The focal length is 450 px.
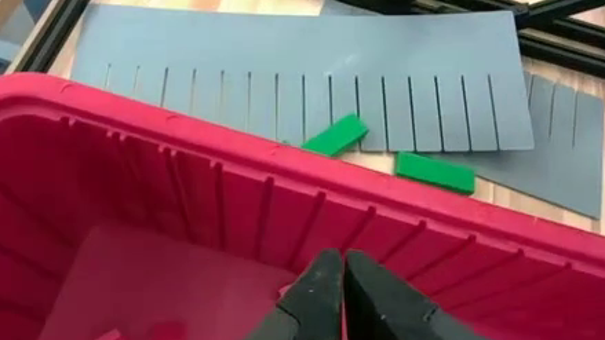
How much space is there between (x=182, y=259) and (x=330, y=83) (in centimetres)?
26.9

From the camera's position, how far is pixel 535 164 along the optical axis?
54.0 centimetres

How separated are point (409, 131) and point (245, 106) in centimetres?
19.3

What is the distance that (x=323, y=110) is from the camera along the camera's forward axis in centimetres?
52.9

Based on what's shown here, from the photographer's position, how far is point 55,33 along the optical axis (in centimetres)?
51.6

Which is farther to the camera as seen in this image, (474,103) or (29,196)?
(474,103)

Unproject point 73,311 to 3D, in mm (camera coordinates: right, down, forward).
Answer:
(-207, 128, 395)

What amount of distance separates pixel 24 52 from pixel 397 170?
433 millimetres

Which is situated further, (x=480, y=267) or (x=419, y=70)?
(x=419, y=70)

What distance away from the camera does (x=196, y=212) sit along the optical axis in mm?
354

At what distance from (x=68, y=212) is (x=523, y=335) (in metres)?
0.43

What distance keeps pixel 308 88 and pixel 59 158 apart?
1.000ft

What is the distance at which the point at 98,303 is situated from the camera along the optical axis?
402 mm

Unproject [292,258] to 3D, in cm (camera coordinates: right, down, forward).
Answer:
(-0.9, 7.9, 39.7)

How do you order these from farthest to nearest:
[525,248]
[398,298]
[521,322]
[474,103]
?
[474,103], [521,322], [525,248], [398,298]

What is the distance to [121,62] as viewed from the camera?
52.2 centimetres

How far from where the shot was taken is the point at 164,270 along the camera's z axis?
0.42m

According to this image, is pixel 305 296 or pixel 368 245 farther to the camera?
pixel 368 245

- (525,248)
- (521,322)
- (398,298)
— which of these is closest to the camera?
(398,298)

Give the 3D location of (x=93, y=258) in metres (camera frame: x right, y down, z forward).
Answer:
(-0.199, 0.084, 0.417)

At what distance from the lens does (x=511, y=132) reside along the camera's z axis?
52.0 centimetres

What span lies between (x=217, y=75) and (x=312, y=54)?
11.9 cm

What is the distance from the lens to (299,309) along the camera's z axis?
0.07 meters
